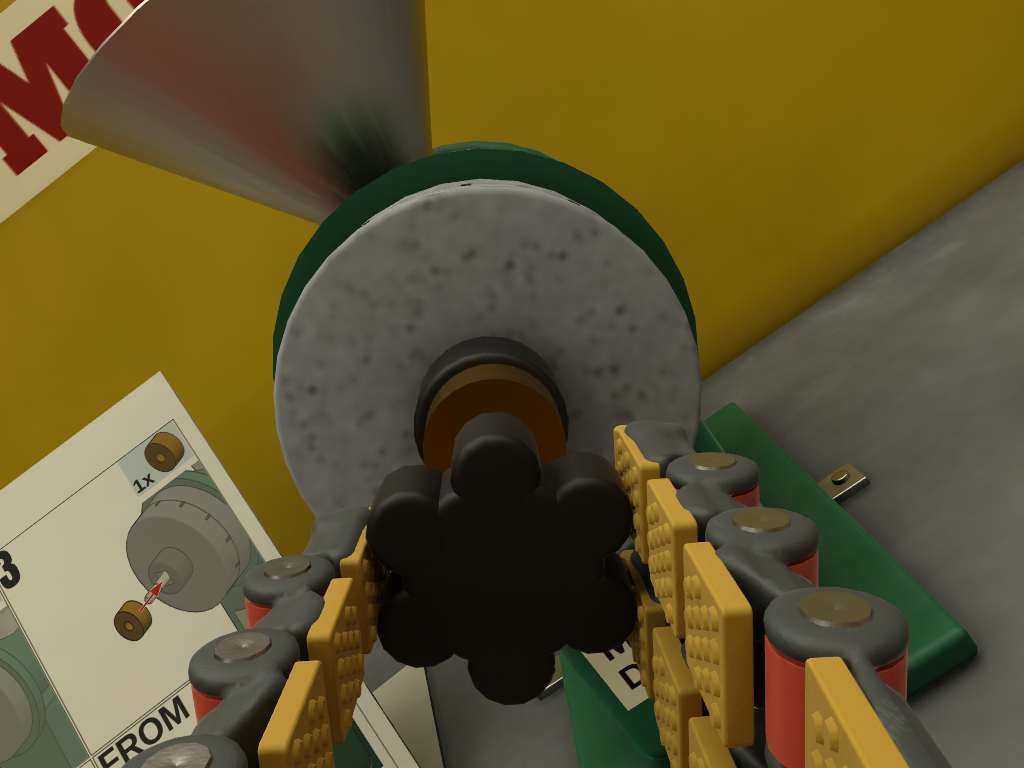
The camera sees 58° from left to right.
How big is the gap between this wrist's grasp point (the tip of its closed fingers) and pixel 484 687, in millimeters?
20

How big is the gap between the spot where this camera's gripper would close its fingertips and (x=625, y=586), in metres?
0.02

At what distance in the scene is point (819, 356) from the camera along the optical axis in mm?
660

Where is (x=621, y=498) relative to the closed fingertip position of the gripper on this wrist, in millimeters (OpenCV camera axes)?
(20, -16, -5)

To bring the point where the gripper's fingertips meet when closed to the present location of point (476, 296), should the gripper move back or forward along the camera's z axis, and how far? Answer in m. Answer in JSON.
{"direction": "forward", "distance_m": 0.096}

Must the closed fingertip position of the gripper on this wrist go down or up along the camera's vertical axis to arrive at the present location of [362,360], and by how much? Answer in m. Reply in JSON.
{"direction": "up", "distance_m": 0.042}

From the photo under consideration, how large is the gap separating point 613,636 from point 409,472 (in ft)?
0.15

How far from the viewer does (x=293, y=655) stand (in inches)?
5.02

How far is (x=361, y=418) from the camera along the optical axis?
269 millimetres

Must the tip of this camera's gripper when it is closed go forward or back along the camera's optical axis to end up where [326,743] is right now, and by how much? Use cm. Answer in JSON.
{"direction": "back", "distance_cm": 4.2}

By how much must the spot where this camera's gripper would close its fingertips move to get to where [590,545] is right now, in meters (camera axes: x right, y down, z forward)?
(0.015, -0.008, -0.003)

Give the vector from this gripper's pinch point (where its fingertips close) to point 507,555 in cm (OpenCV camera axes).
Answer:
(0.1, -0.6, -0.3)

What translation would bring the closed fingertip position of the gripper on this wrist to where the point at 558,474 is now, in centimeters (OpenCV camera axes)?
(1.0, -1.9, 0.2)

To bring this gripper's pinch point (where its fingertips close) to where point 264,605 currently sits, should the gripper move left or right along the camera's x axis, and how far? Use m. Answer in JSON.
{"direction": "left", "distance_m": 0.038}

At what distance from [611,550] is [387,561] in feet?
0.13

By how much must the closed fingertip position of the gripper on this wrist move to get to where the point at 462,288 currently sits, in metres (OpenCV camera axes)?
(-0.013, -0.062, 0.096)

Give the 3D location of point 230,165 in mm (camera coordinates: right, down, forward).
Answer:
(-98, -76, 324)

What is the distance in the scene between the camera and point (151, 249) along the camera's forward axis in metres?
0.72

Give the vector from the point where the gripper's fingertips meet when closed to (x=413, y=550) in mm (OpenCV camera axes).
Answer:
(-16, -7, -4)

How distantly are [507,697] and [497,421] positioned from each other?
0.05 meters
